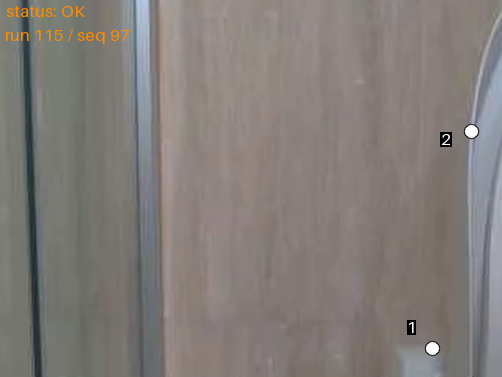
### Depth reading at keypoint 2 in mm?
Maybe 541 mm.

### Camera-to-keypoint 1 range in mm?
About 834 mm from the camera.

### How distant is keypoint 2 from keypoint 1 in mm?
It's about 388 mm.

